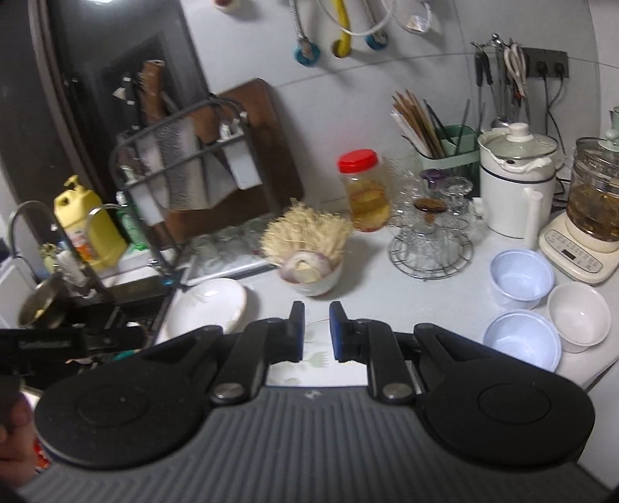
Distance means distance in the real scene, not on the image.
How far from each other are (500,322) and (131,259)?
973 millimetres

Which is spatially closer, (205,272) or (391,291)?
(391,291)

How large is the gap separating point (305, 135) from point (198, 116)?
0.805ft

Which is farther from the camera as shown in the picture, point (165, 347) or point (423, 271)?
point (423, 271)

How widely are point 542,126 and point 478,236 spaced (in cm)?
46.9

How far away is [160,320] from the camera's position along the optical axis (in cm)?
57.0

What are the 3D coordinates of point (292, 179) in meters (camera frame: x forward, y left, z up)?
(0.613, 0.046, 0.125)

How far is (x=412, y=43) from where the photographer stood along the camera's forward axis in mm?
510

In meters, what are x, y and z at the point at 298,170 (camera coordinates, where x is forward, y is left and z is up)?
(0.662, 0.035, 0.157)

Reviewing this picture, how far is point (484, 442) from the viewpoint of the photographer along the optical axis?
3.5 cm

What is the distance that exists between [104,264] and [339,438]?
100.7 cm

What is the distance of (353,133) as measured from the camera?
621mm

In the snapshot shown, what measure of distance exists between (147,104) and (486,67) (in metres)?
0.71

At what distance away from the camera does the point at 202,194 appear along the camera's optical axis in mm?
528

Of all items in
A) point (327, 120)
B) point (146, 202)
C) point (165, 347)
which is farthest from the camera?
point (327, 120)

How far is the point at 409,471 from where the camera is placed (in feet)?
0.11

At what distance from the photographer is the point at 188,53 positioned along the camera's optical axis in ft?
1.70

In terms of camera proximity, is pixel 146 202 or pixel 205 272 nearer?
pixel 146 202

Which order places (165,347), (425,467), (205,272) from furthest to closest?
(205,272), (165,347), (425,467)

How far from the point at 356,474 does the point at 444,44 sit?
29.14 inches

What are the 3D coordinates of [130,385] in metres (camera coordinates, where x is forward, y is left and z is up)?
(0.049, 0.042, -0.034)

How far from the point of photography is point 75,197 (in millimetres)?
674

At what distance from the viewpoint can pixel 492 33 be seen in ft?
1.55
